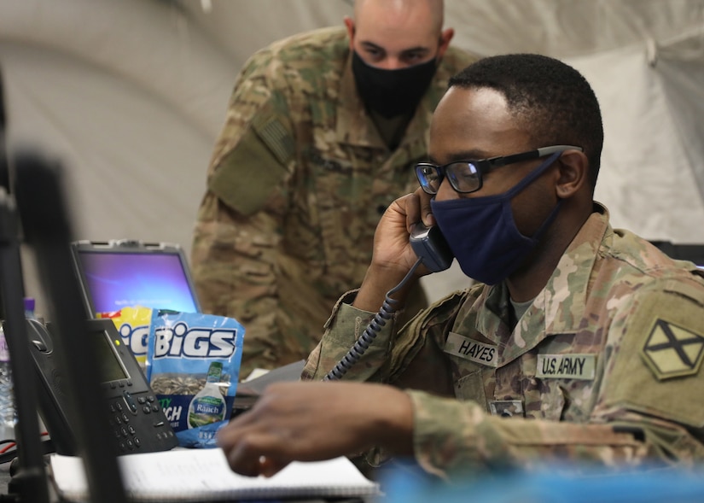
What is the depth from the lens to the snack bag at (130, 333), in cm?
372.6
